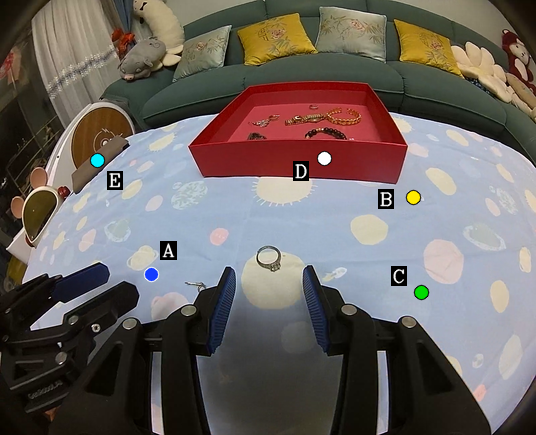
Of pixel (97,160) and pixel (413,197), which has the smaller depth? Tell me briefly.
It's pixel (413,197).
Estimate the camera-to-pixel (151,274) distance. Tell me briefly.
Approximately 175mm.
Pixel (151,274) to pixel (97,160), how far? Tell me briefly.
They're about 489mm apart.
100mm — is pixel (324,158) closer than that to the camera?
No
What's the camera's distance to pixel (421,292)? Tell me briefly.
I'd say 118mm.
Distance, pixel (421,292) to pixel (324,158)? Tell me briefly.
152mm
